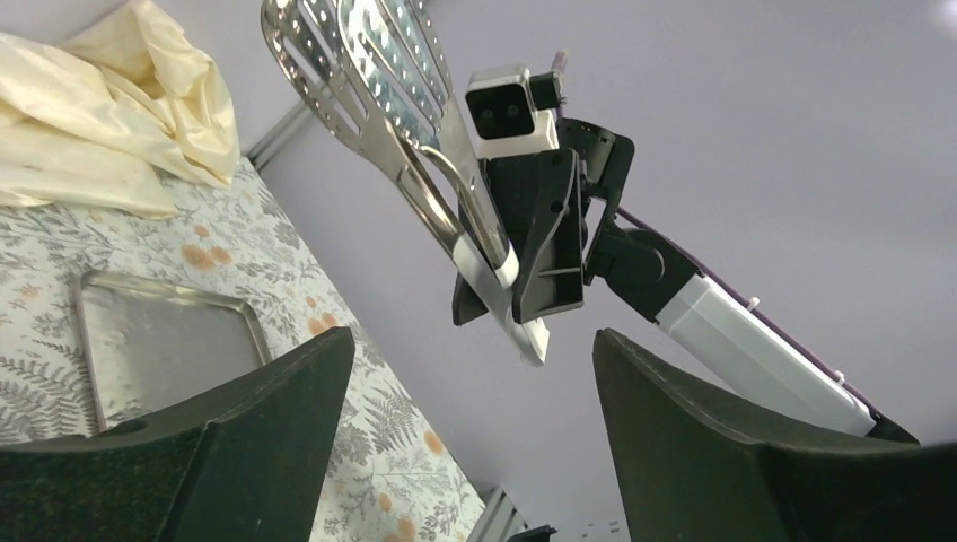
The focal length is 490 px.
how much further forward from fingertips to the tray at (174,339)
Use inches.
6.8in
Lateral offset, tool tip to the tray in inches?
left: 11.7in
